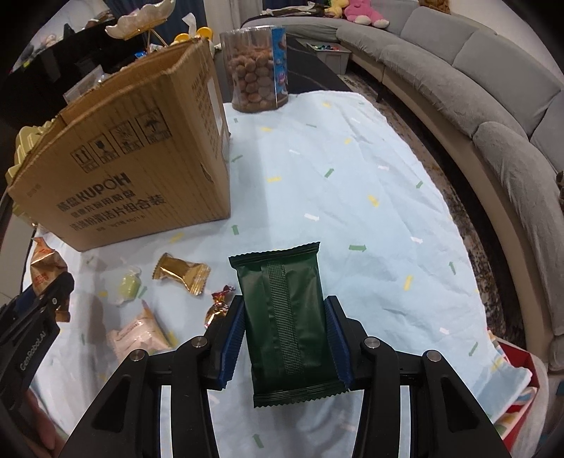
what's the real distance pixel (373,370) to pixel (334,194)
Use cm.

18.1 centimetres

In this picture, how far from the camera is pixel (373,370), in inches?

2.4 inches

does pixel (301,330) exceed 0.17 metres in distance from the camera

no

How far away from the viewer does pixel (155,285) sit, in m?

0.180 metres

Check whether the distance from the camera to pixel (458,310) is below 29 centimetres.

yes

